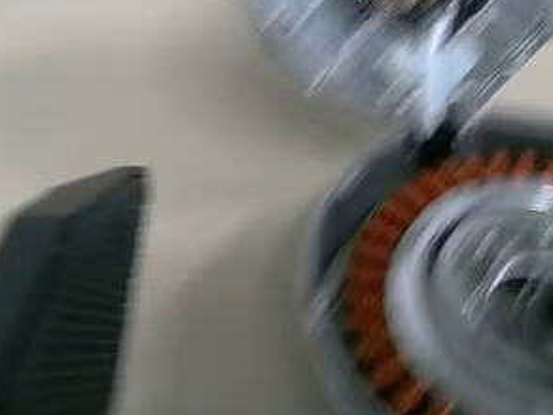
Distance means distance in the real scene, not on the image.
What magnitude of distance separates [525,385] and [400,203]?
44mm

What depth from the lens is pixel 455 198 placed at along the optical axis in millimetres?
152

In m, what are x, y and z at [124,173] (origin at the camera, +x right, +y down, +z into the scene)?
(-0.021, -0.005, 0.107)

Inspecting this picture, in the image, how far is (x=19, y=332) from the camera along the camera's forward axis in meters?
0.068

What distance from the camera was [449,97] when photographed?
0.538 feet

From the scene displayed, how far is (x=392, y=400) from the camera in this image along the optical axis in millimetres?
125

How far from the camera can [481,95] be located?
16.7 centimetres

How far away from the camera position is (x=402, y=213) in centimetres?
15.0

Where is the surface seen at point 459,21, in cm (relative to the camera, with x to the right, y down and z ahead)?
(4.1, -4.2, 16.6)

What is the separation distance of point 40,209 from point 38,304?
17mm

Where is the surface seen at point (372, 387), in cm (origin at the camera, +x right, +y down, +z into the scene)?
(1.6, 2.9, 12.6)

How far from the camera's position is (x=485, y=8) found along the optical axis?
16.8 centimetres

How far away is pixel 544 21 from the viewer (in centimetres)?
17.4

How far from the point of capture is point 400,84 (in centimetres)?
16.1
